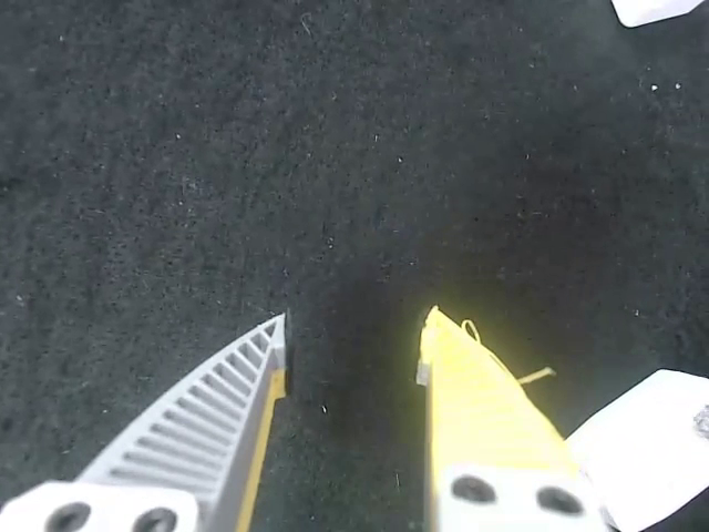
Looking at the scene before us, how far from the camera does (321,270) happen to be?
15.6cm

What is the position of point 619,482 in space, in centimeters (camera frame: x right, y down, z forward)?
(8.2, 6.6, 14.8)

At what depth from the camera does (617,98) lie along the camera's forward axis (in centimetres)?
17.4

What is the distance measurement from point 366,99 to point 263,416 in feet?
0.35

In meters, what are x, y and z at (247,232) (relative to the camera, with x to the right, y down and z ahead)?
(-0.029, -0.008, 0.154)

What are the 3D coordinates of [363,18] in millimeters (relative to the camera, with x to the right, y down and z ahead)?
(7, -78, 165)

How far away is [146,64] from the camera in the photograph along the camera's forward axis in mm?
155

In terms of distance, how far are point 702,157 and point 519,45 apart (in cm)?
7.6

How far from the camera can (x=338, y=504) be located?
0.15 m

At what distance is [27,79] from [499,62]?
0.486 ft

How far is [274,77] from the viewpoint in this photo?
16.0 cm

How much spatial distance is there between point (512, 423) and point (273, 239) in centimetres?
9.1

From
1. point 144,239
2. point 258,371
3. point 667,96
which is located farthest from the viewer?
point 667,96

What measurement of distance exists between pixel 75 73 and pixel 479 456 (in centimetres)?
15.2

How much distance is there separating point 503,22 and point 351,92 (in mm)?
58

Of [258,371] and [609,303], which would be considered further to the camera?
[609,303]

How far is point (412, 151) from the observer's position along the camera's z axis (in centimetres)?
16.3

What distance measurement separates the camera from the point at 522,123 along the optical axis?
16.9 centimetres

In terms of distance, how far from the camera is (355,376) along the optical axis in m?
0.15

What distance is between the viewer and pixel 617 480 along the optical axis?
0.487ft

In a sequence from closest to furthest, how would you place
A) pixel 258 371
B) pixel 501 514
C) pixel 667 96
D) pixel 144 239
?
pixel 501 514, pixel 258 371, pixel 144 239, pixel 667 96

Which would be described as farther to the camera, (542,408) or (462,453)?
(542,408)
